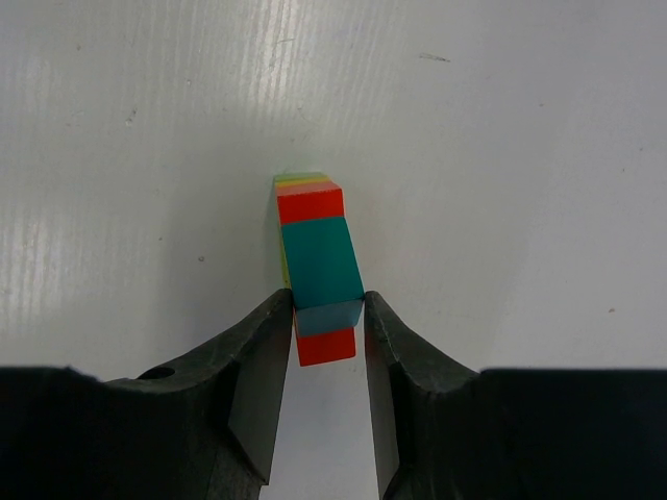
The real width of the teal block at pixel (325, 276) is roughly 25 millimeters.
